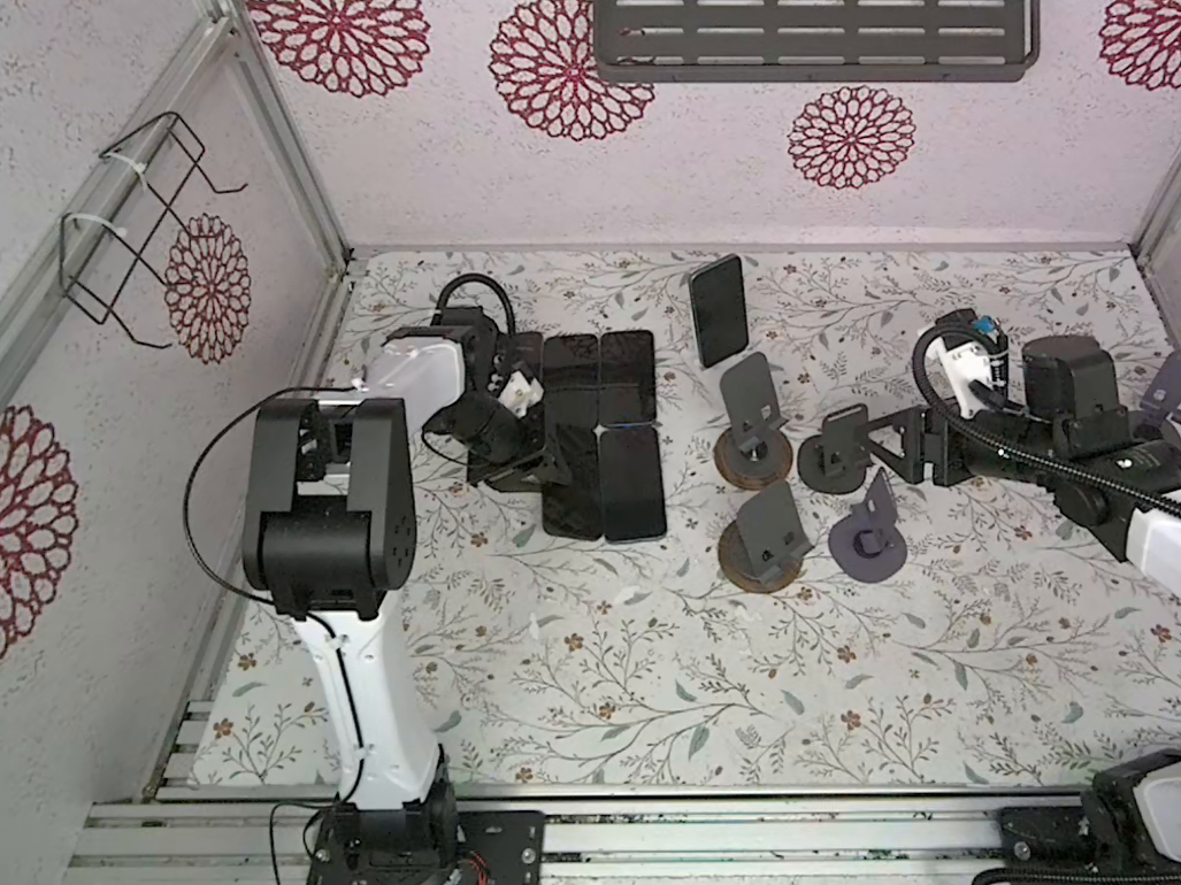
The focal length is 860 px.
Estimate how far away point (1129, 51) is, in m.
1.05
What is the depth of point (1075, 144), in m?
1.16
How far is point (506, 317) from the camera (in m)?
0.98
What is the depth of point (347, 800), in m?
0.64
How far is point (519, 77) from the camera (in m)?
1.07
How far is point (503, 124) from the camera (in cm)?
111.5
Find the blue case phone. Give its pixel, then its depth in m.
(626, 371), 1.101 m
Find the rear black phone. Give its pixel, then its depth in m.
(718, 294), 1.005 m
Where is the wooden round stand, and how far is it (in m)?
(764, 547), 0.875 m
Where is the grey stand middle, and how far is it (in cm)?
(836, 461), 96.3 cm
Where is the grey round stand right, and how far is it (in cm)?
(1176, 391), 98.2 cm
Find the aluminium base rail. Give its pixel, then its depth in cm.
(132, 857), 76.7 cm
